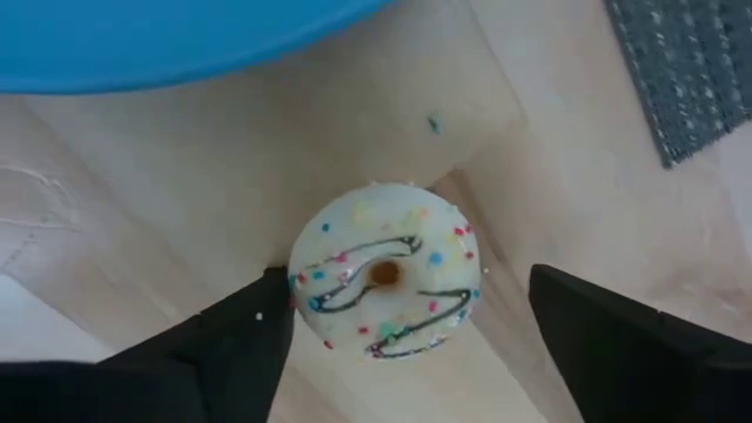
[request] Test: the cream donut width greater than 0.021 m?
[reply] yes
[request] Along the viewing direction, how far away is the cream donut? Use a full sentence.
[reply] The cream donut appears at a camera distance of 0.097 m.
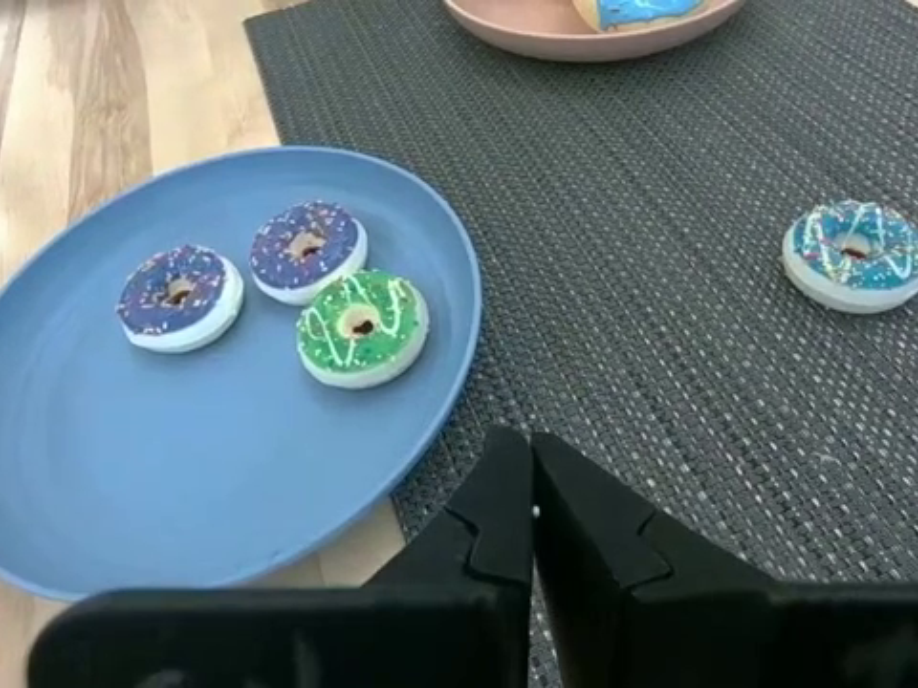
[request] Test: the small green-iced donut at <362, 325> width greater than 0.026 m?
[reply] yes
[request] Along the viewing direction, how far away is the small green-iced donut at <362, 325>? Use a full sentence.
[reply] The small green-iced donut at <362, 325> appears at a camera distance of 0.228 m.
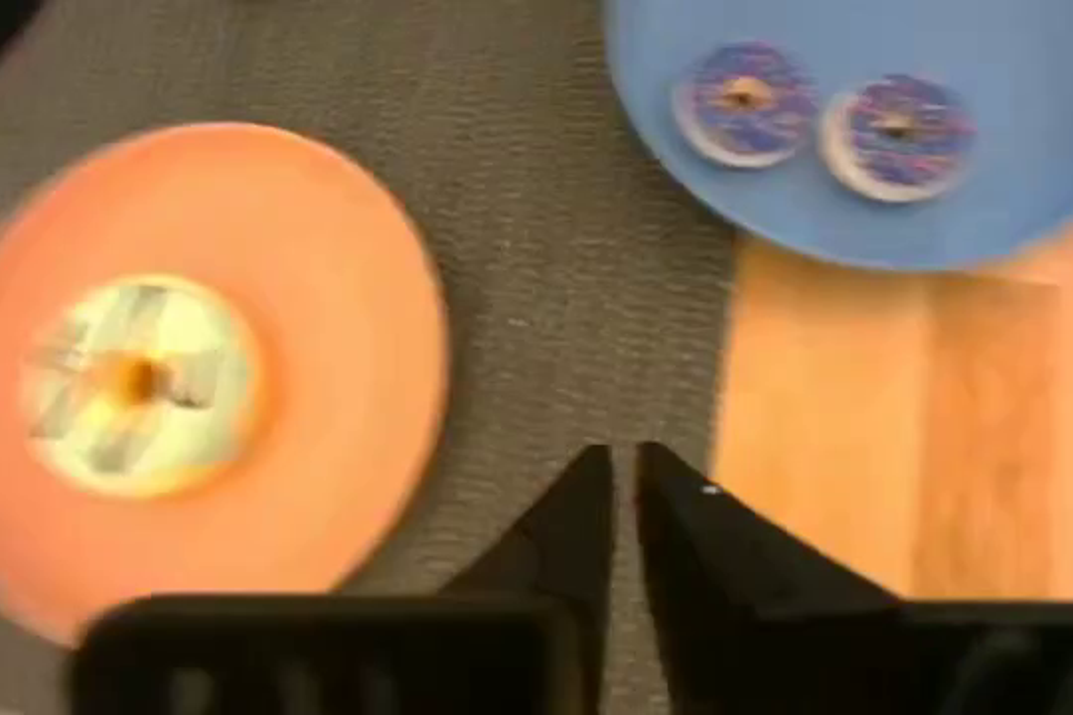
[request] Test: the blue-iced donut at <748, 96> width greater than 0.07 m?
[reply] no
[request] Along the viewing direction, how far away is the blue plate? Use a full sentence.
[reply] The blue plate appears at a camera distance of 0.229 m.
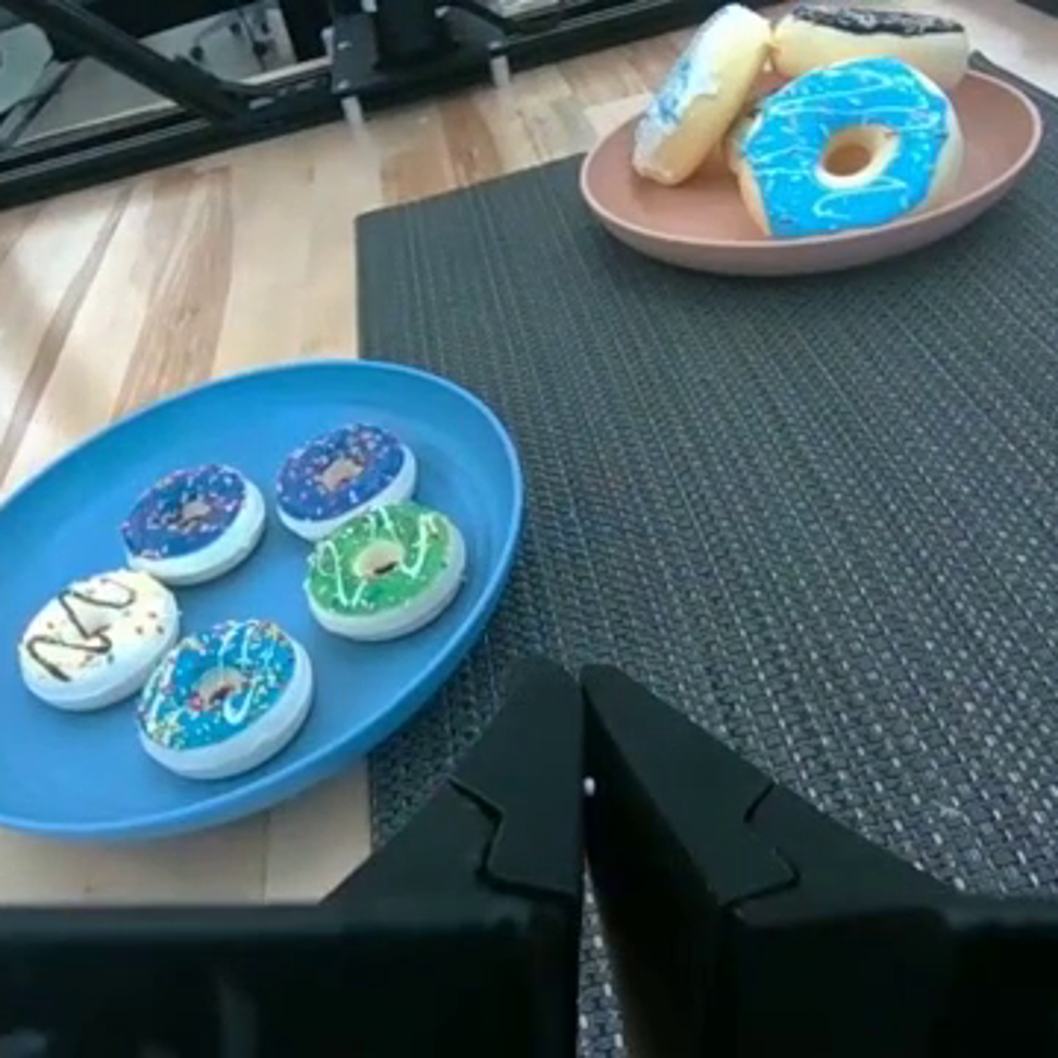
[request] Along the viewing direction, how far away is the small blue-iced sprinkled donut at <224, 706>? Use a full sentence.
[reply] The small blue-iced sprinkled donut at <224, 706> appears at a camera distance of 0.257 m.
